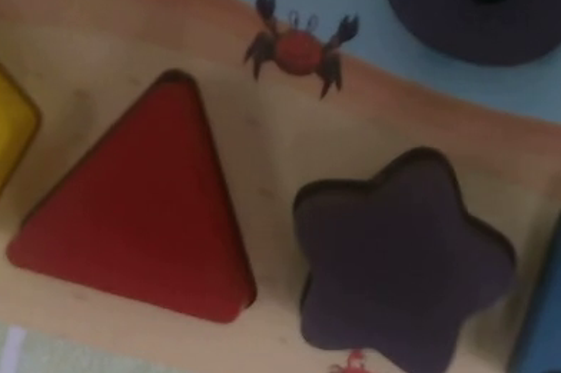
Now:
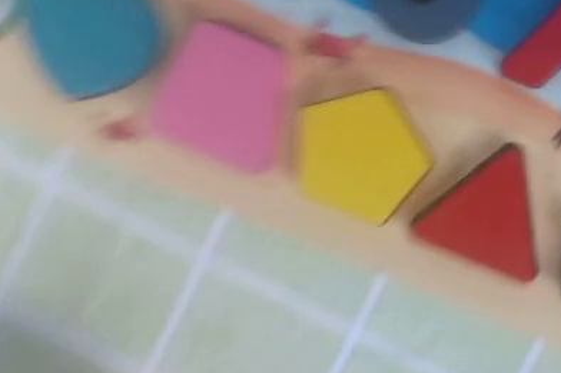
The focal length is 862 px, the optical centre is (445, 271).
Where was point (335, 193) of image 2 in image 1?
out of view
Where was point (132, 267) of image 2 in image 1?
out of view
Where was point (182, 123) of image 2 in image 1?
out of view
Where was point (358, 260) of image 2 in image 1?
out of view
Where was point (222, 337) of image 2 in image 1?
out of view
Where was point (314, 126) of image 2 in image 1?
out of view
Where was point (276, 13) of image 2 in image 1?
out of view
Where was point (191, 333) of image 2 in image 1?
out of view
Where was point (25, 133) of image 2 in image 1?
out of view
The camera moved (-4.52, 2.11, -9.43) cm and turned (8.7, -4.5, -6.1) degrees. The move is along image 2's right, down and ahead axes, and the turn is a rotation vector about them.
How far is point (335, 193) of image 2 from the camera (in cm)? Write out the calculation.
Match in image 1: out of view, so can't triangulate
Estimated depth ≈ 24.2 cm
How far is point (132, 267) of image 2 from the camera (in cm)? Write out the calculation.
Match in image 1: out of view, so can't triangulate
Estimated depth ≈ 25.8 cm
